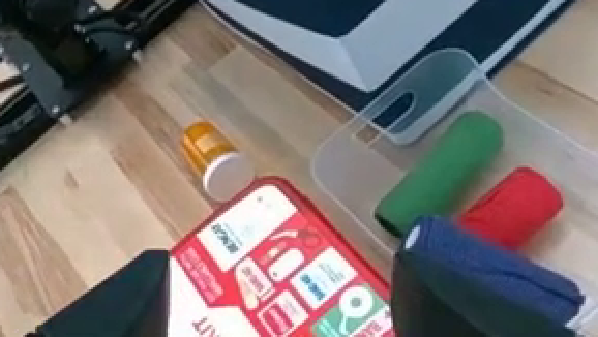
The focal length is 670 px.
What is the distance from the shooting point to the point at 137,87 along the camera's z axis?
71.9 centimetres

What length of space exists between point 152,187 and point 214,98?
0.110 m

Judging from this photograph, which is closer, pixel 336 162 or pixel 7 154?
pixel 336 162

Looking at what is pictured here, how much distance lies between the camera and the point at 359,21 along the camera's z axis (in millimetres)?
422

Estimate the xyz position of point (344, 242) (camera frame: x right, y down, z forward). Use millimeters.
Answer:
(27, 46, 428)

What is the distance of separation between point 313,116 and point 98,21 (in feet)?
0.964

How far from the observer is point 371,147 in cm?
56.5

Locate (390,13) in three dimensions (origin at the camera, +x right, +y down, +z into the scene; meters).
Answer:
(0.056, -0.099, 0.436)

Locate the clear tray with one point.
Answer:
(497, 170)

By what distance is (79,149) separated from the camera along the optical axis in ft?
2.287

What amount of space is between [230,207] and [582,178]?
24.5cm

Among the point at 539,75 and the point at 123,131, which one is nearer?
the point at 539,75

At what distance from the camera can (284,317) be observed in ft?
1.352

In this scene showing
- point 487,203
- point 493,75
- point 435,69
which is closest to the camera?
point 487,203

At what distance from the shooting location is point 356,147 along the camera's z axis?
57.1cm

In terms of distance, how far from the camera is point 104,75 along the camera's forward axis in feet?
2.378

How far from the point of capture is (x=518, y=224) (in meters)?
0.449

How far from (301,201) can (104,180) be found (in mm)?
282
